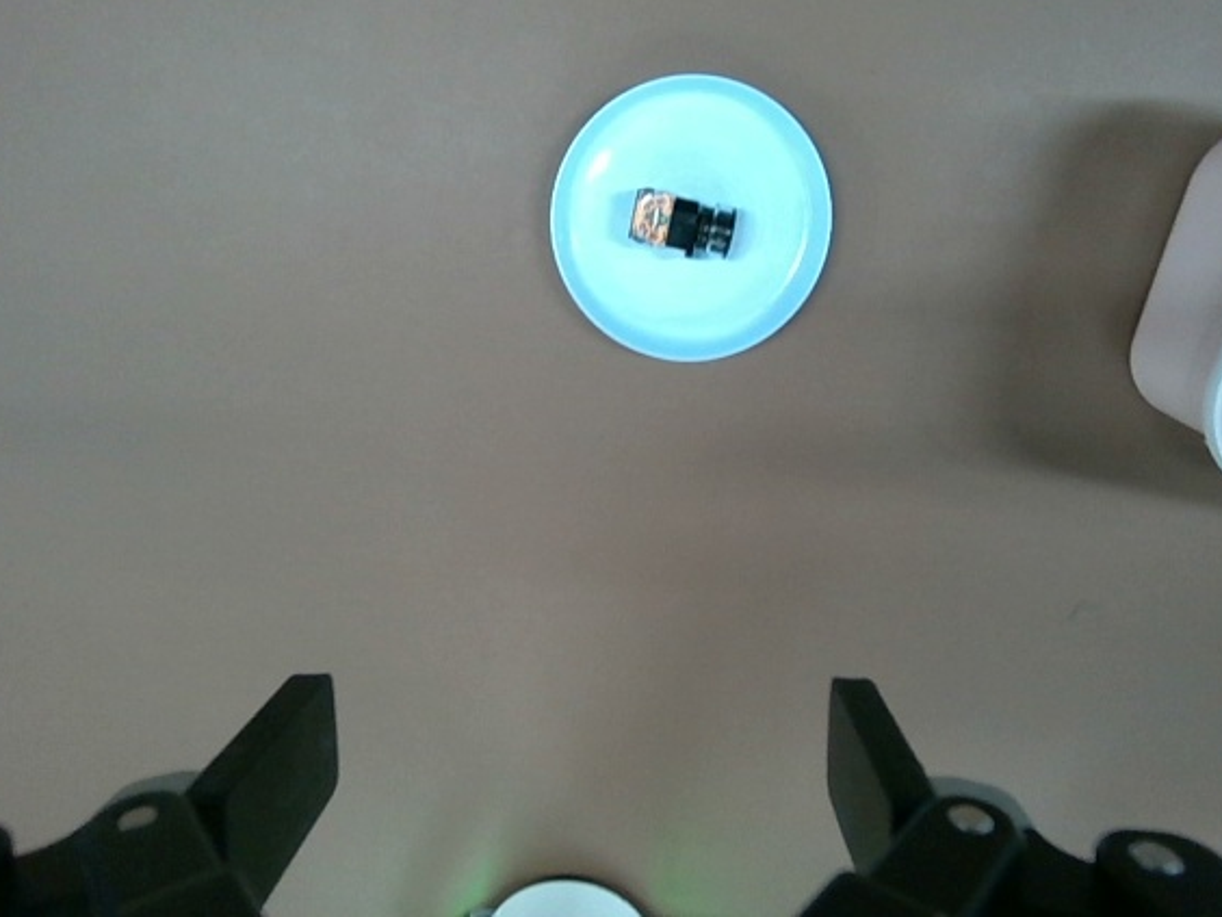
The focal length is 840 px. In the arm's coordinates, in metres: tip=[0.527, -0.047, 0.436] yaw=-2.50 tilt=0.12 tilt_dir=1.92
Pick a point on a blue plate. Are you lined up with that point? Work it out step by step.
Blue plate: pixel (770, 291)
Spot straight below the gripper: (642, 365)
Error right in the picture ≈ 0.088 m
Error up in the picture ≈ 0.051 m
Picture right, in the arm's axes = (cos(yaw), sin(yaw)) = (cos(-2.50), sin(-2.50)) = (-0.801, -0.598)
Picture up, in the arm's axes = (-sin(yaw), cos(yaw)) = (0.598, -0.801)
Move = error right * picture right + error up * picture up = 0.088 * (-0.801, -0.598) + 0.051 * (0.598, -0.801) = (-0.040, -0.093) m
Goal = tip + move = (0.527, -0.047) + (-0.040, -0.093) = (0.487, -0.140) m
Distance to move = sqrt((-0.040)^2 + (-0.093)^2) = 0.101 m
Lined up (within 0.02 m)? 0.101 >= 0.02, so no
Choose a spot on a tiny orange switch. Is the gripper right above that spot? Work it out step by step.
Tiny orange switch: pixel (683, 220)
Spot straight below the gripper: (642, 365)
Error right in the picture ≈ 0.030 m
Error up in the picture ≈ 0.100 m
Picture right, in the arm's axes = (cos(yaw), sin(yaw)) = (cos(-2.50), sin(-2.50)) = (-0.801, -0.598)
Picture up, in the arm's axes = (-sin(yaw), cos(yaw)) = (0.598, -0.801)
Move = error right * picture right + error up * picture up = 0.030 * (-0.801, -0.598) + 0.100 * (0.598, -0.801) = (0.036, -0.098) m
Goal = tip + move = (0.527, -0.047) + (0.036, -0.098) = (0.563, -0.145) m
Distance to move = sqrt(0.036^2 + (-0.098)^2) = 0.104 m
Lined up (within 0.02 m)? 0.104 >= 0.02, so no
